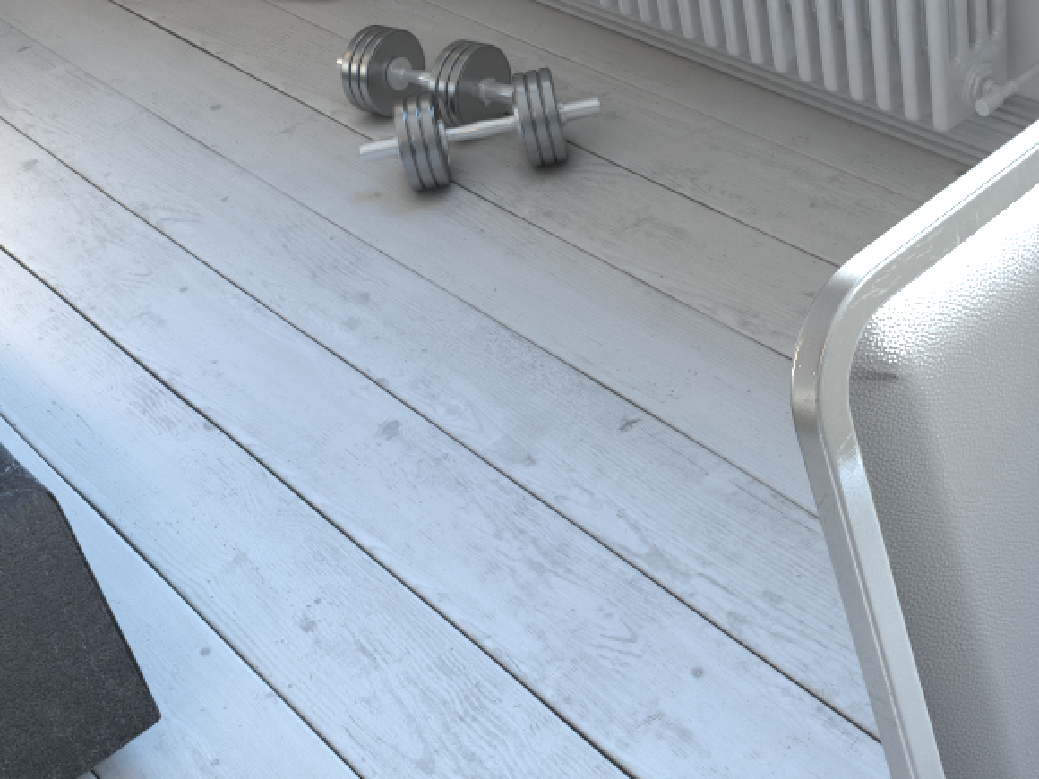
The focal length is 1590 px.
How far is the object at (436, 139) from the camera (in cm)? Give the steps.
Edges: (359, 155), (600, 105)
Physical size ≈ 33.1 cm
Size in pixels = √((600 - 359)² + (155 - 105)²) = 246 px
Distance from the camera = focal length · physical size / size in pixels = 1590 · 33.1 / 246 = 213.9 cm
